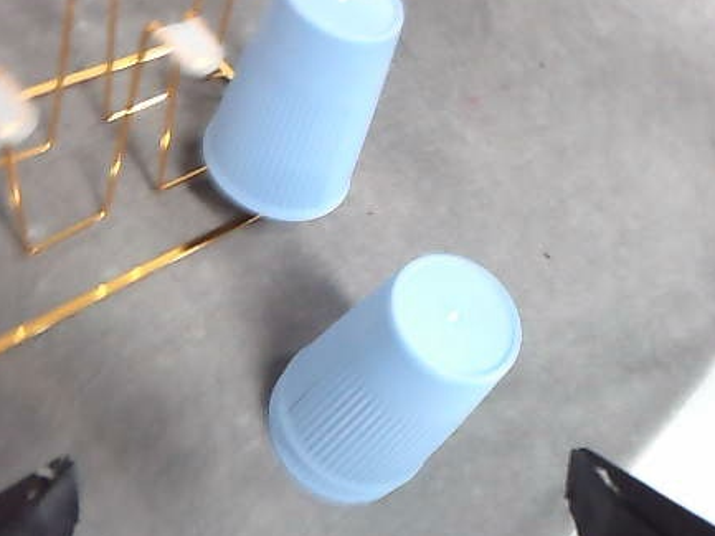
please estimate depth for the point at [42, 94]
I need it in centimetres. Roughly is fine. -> 43
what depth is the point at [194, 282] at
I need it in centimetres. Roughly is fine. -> 40
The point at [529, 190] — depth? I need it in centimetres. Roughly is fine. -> 54
